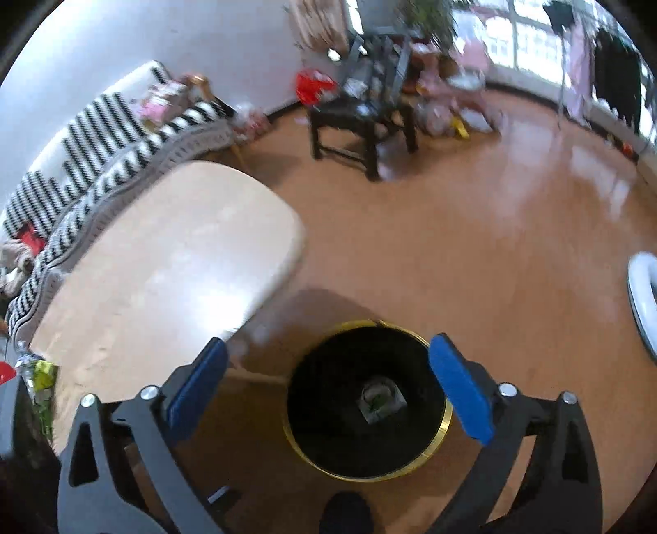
Prompt: From the viewpoint of this shot, is the surface at (330, 219) under 200 centimeters away? (Y/N)
Response: Y

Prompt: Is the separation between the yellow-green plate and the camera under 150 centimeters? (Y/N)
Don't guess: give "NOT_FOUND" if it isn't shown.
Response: NOT_FOUND

Prompt: Point to the bin, then give the depth in cm. Don't guess: give "NOT_FOUND" if it isn't shown.
Response: (446, 419), 26.5 centimeters

Prompt: What distance is the pale round-cornered table at pixel (164, 267) from the camera at in cm? Don't guess: give "NOT_FOUND" if it isn't shown.
Response: 27.4 centimeters

